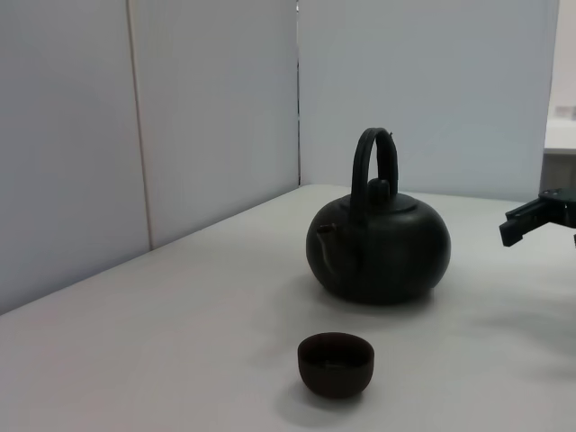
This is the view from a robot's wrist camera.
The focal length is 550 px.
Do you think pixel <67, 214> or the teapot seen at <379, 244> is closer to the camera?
The teapot seen at <379, 244>.
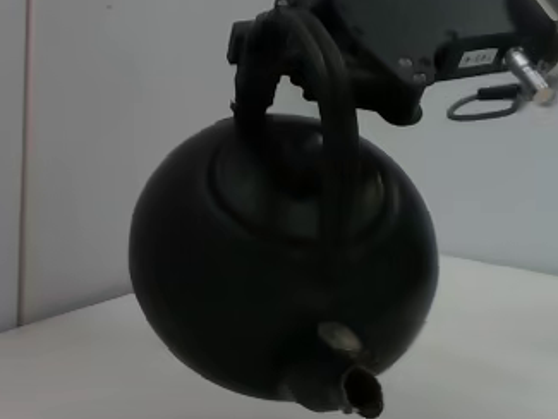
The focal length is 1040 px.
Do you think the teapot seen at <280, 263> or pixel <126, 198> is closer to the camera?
The teapot seen at <280, 263>.
